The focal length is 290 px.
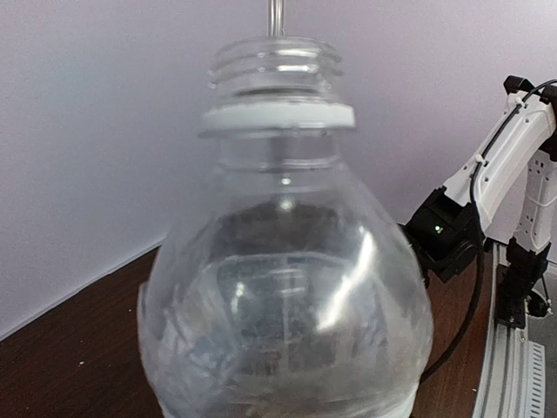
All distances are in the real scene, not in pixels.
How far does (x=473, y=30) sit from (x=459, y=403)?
74.7cm

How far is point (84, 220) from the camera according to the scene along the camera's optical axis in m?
0.497

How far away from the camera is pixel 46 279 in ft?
1.454

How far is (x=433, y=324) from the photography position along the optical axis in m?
0.445

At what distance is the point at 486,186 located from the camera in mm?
260

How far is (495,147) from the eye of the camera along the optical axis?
264 millimetres

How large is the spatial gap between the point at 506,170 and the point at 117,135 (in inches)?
25.61

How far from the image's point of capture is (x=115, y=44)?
439 millimetres

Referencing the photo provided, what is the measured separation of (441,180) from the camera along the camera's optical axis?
688 millimetres

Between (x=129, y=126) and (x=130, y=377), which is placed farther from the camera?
(x=129, y=126)

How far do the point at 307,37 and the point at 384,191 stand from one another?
503 mm

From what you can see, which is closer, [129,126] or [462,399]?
[462,399]

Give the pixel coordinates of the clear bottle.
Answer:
[287,296]

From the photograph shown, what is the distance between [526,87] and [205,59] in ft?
2.179

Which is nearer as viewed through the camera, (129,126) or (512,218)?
(129,126)

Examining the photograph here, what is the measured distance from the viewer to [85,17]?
0.366 m

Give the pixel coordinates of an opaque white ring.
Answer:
(277, 117)

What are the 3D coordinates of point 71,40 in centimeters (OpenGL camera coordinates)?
(-38.8, 32.1, -36.4)

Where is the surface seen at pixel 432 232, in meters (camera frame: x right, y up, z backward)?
(0.159, -0.017, -0.291)
